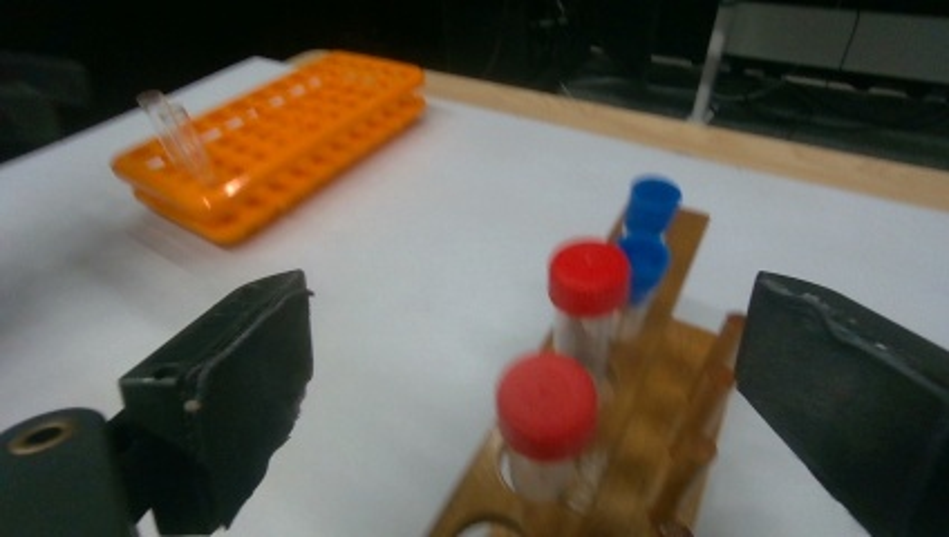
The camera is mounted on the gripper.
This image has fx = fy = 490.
**Swinging the camera right or left: which one points it more at the blue cap located at column 643, row 247?
a: left
b: right**
b: right

**If the items were numbered upward starting from the bottom of the picture, which of the red cap located at column 545, row 388 or the blue cap located at column 643, row 247 gets the smaller number?
a: the blue cap
b: the red cap**
b: the red cap

**To tow the orange rack located at column 287, row 135 toward the nearer side edge of the picture, do you pull it right?
a: yes
b: no**
b: no

